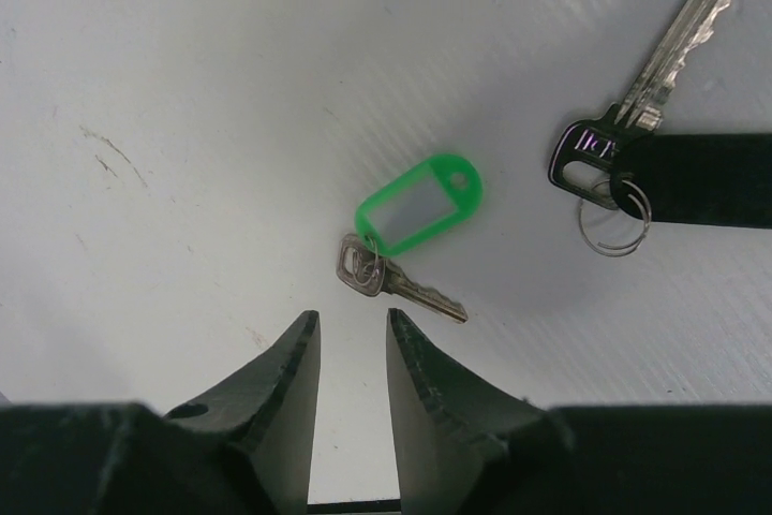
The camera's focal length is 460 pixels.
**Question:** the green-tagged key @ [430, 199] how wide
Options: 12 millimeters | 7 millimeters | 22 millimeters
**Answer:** 22 millimeters

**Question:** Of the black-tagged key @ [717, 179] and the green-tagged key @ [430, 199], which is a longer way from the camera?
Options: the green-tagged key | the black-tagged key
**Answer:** the green-tagged key

